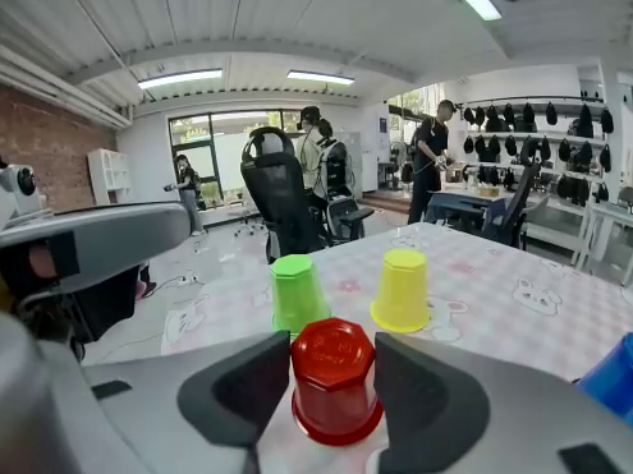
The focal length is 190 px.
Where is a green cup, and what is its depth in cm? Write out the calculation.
Location: (296, 291)
Edges: (271, 301), (320, 285)
Apparent size = √((320 − 271)² + (301 − 285)²) = 52 px
Physical size ≈ 5.6 cm
Depth = focal length × physical size / apparent size = 190 × 5.6 / 52 = 20.5 cm
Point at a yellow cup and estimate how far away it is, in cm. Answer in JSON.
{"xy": [403, 289], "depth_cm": 18.5}
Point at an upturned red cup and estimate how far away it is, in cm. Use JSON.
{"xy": [334, 396], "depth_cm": 7.8}
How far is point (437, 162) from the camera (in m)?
1.91
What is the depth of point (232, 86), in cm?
299.4
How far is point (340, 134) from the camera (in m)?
4.25
